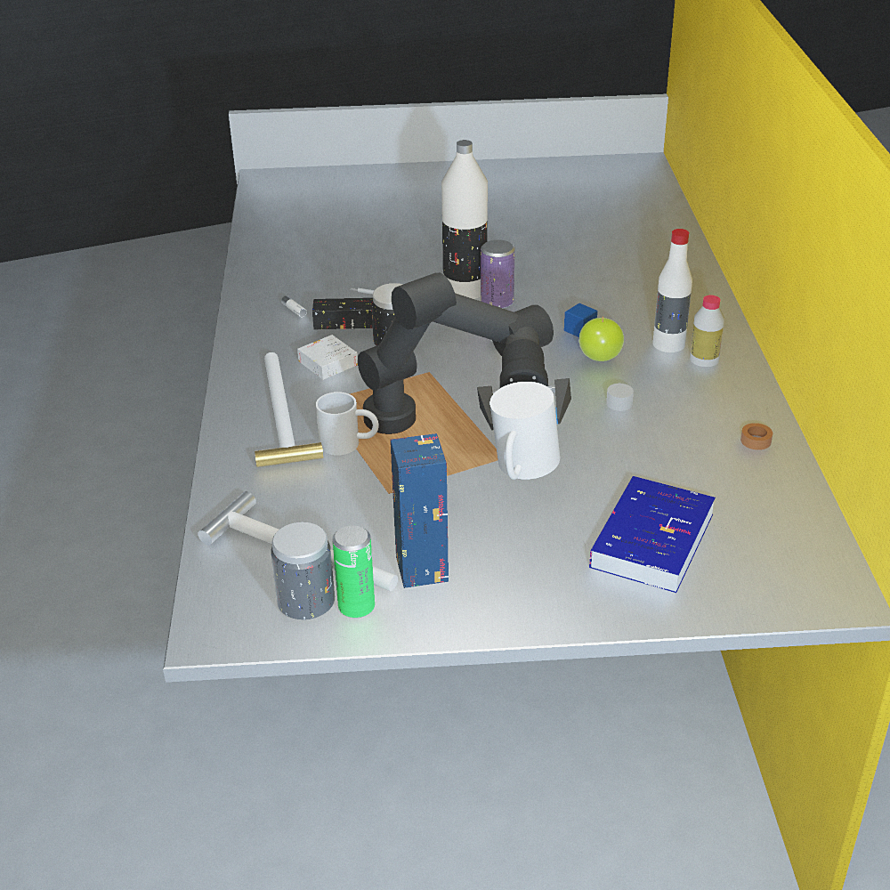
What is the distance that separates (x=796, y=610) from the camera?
1.821m

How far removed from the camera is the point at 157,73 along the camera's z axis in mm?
4121

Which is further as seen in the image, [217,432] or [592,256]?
[592,256]

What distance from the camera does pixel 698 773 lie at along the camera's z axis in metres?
2.527

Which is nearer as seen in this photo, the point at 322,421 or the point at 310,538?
the point at 310,538

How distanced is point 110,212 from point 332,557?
2784 millimetres

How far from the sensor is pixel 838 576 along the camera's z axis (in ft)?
6.162

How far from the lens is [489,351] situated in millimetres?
2390

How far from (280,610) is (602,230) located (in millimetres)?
1312

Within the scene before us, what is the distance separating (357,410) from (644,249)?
893mm

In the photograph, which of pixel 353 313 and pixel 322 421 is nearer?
pixel 322 421

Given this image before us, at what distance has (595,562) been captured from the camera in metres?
1.891

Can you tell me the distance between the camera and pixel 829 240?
6.529ft

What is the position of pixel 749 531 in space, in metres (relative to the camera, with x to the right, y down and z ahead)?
(0.467, 0.133, 1.962)

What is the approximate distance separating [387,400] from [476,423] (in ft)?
0.534

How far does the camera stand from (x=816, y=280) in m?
2.060

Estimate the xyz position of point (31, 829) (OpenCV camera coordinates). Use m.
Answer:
(-0.788, 0.732, 2.444)
